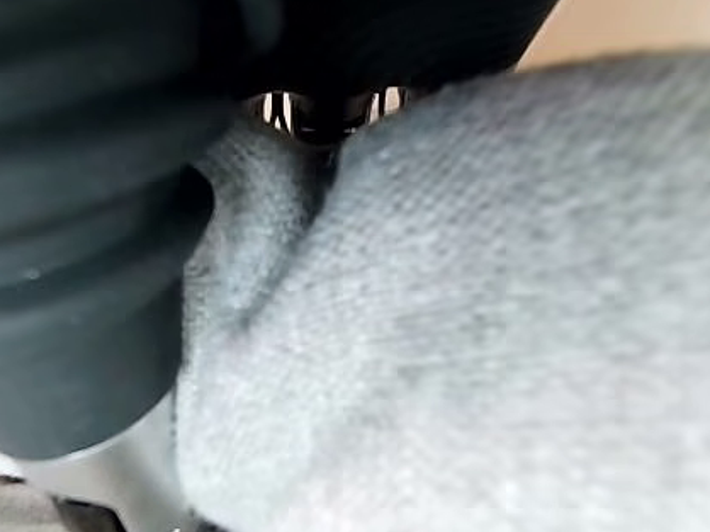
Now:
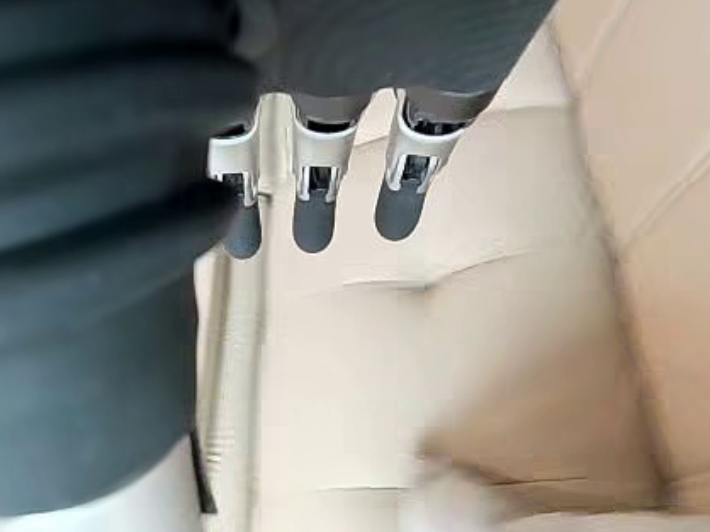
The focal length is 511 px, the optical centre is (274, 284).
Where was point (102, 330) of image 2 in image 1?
on the gripper
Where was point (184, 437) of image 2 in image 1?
on the gripper
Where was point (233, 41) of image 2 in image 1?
on the gripper
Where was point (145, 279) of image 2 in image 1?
on the gripper
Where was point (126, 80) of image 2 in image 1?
on the gripper
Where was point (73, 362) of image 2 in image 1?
on the gripper
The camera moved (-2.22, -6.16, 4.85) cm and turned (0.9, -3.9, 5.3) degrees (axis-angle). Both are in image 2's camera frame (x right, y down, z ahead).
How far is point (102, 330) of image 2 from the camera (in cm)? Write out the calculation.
In image 1: it moves with the camera, so can't triangulate
Depth ≈ 5.7 cm
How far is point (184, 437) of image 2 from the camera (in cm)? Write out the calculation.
In image 1: it moves with the camera, so can't triangulate
Depth ≈ 7.3 cm
